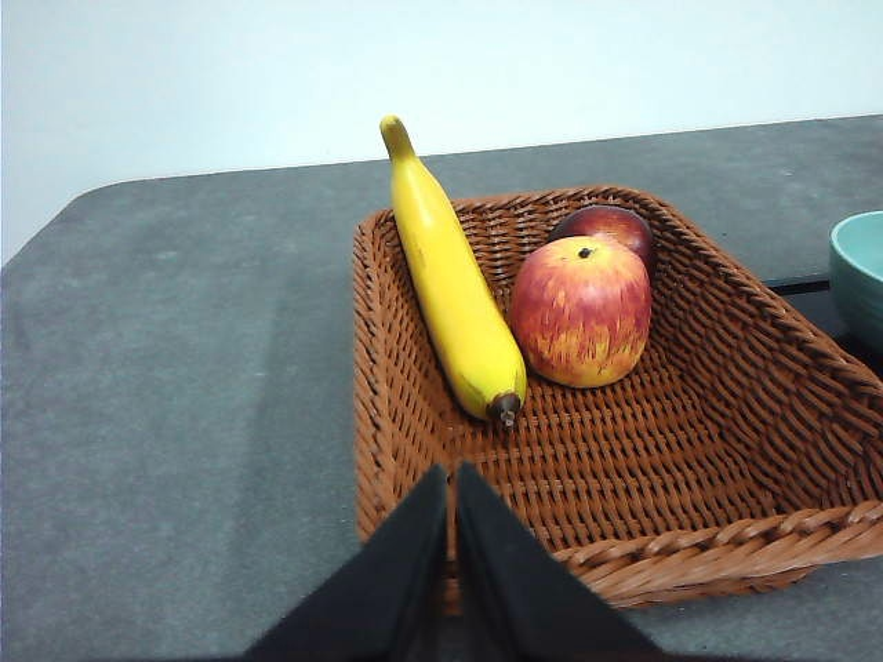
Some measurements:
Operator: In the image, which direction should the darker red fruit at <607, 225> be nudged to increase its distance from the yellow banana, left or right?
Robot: right
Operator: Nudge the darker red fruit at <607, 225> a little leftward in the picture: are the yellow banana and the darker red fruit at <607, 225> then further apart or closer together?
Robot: closer together
